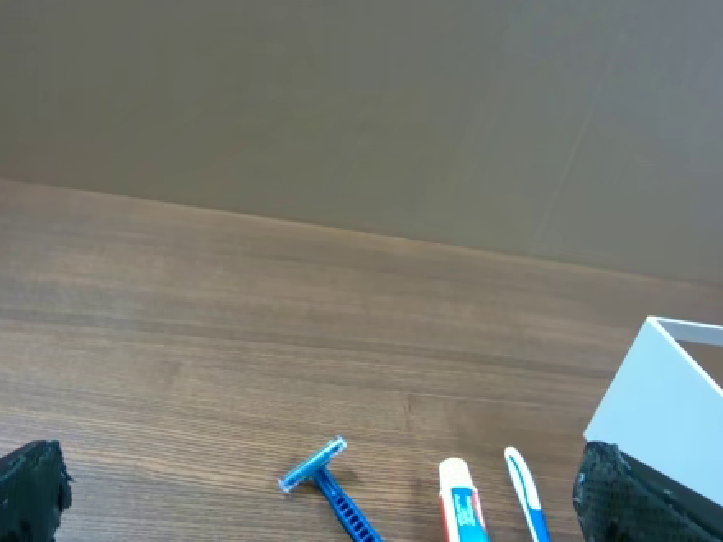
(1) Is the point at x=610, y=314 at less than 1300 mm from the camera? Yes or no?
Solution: Yes
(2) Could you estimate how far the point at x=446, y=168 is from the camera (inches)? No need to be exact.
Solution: 24 in
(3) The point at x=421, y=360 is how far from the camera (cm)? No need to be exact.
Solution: 43 cm
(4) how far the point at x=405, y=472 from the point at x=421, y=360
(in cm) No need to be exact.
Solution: 12 cm
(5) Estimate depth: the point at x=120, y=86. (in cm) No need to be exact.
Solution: 55 cm
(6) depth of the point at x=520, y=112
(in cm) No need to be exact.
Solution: 58 cm
